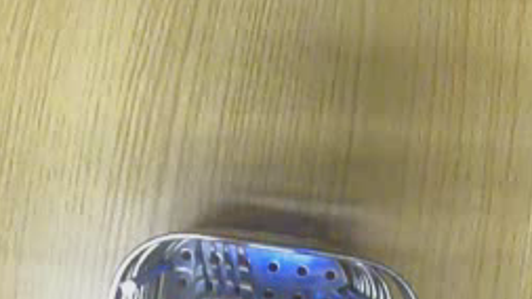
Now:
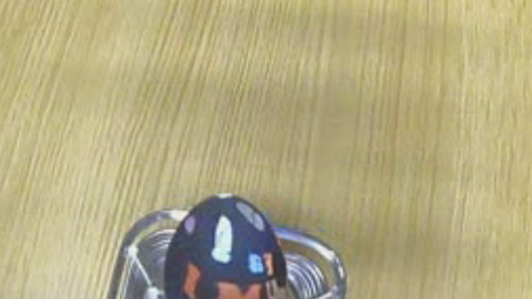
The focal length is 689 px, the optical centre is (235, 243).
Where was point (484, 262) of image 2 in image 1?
out of view
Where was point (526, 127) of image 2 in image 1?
out of view
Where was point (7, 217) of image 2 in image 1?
out of view
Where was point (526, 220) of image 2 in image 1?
out of view
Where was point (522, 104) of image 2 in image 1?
out of view
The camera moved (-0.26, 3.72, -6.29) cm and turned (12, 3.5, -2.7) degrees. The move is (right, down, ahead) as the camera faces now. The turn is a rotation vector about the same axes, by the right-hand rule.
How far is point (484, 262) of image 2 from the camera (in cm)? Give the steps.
Same point in image 1: out of view, so can't triangulate
Depth ~ 31.8 cm
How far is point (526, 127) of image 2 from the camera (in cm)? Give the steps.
Same point in image 1: out of view, so can't triangulate
Depth ~ 33.6 cm
